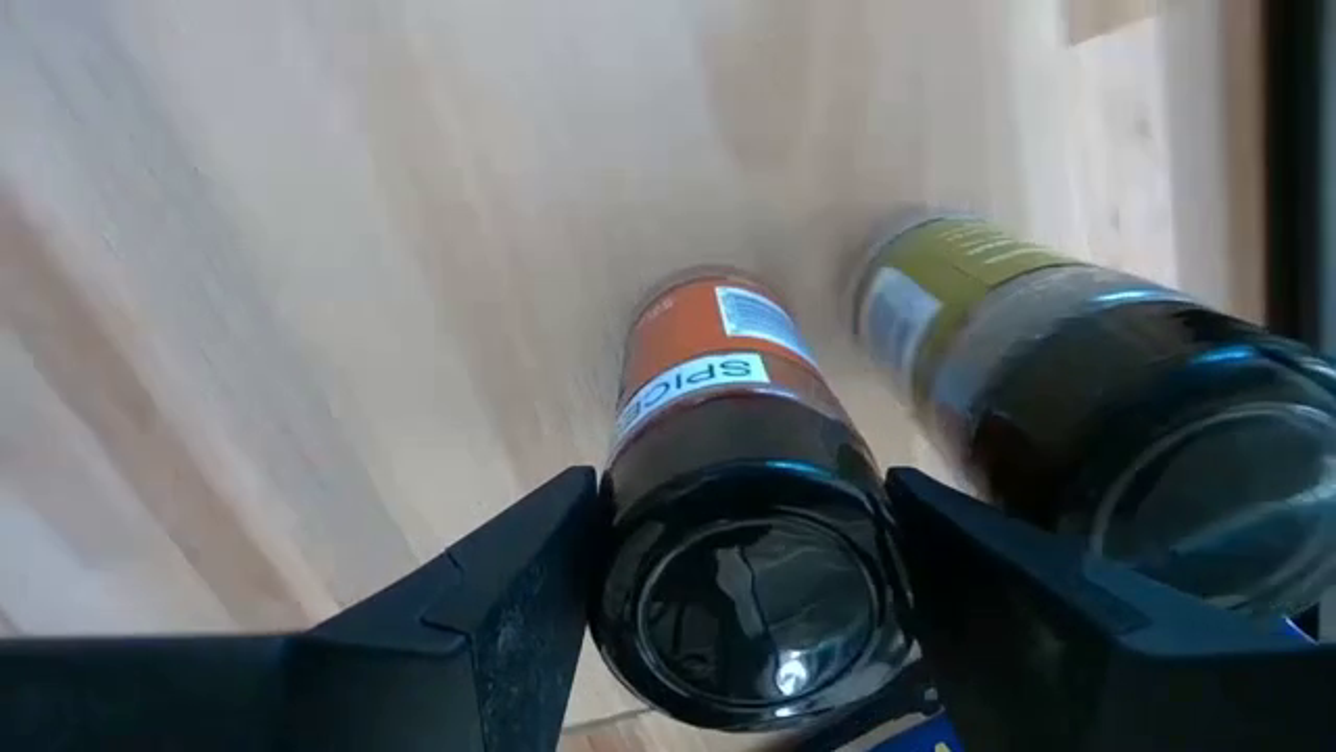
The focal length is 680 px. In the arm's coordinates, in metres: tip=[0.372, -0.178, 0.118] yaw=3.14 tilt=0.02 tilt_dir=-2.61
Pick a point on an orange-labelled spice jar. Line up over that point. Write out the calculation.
Orange-labelled spice jar: at (727, 502)
Spot straight below the gripper: (746, 494)
Offset right in the image ≈ -0.005 m
Offset up in the image ≈ 0.013 m
Image right, in the arm's axes = (cos(yaw), sin(yaw)) = (cos(3.14), sin(3.14)) = (-1.000, 0.002)
Image up, in the arm's axes = (-sin(yaw), cos(yaw)) = (-0.002, -1.000)
Move = offset right × image right + offset up × image up = -0.005 × (-1.000, 0.002) + 0.013 × (-0.002, -1.000) = (0.005, -0.013) m
New position = tip + move = (0.372, -0.178) + (0.005, -0.013) = (0.377, -0.191) m
Distance to move = √(0.005² + (-0.013)²) = 0.014 m
Lined up already (within 0.02 m)? 0.014 < 0.02, so yes
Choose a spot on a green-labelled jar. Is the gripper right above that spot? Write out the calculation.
Green-labelled jar: at (1086, 397)
Spot straight below the gripper: (746, 494)
Offset right in the image ≈ 0.043 m
Offset up in the image ≈ 0.022 m
Image right, in the arm's axes = (cos(yaw), sin(yaw)) = (cos(3.14), sin(3.14)) = (-1.000, 0.002)
Image up, in the arm's axes = (-sin(yaw), cos(yaw)) = (-0.002, -1.000)
Move = offset right × image right + offset up × image up = 0.043 × (-1.000, 0.002) + 0.022 × (-0.002, -1.000) = (-0.043, -0.022) m
New position = tip + move = (0.372, -0.178) + (-0.043, -0.022) = (0.329, -0.200) m
Distance to move = √((-0.043)² + (-0.022)²) = 0.048 m
Lined up (within 0.02 m)? 0.048 ≥ 0.02, so no
